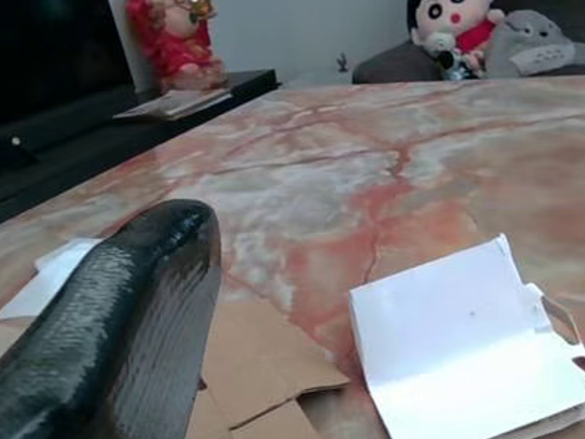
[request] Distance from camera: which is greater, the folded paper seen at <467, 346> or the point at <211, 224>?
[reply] The folded paper seen at <467, 346>.
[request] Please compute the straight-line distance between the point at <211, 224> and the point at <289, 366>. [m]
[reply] 0.220 m.
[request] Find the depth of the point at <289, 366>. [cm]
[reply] 30.2 cm.
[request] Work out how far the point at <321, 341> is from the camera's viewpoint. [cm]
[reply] 31.8 cm.
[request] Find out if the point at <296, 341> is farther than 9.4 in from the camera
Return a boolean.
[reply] True
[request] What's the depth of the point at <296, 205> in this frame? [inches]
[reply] 19.7 in.
